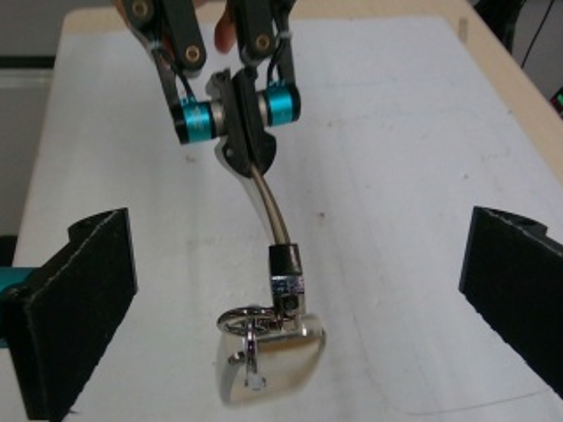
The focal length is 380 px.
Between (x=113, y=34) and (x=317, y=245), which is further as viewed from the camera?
(x=113, y=34)

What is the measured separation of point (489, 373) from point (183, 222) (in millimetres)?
262

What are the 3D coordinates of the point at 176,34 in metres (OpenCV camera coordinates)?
(-0.036, -0.061, 0.129)

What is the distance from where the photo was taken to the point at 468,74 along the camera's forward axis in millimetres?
477

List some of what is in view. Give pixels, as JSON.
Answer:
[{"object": "fob", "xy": [268, 373]}, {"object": "strap", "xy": [271, 206]}]

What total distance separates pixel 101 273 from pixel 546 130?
20.67 inches

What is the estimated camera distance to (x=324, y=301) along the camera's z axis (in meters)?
0.302

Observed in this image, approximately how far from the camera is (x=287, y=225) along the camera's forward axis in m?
0.335

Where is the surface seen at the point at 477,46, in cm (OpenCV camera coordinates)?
(26.9, -22.7, 54.2)

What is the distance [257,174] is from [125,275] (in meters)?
0.068

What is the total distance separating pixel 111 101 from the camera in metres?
0.396

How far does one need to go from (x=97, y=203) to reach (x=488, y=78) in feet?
1.604

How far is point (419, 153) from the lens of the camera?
0.398m

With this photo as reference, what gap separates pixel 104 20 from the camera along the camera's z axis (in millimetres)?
472

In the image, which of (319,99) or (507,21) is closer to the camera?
(319,99)

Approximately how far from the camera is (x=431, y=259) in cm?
33.3

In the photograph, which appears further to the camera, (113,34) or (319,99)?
(113,34)

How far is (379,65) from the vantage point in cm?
47.0
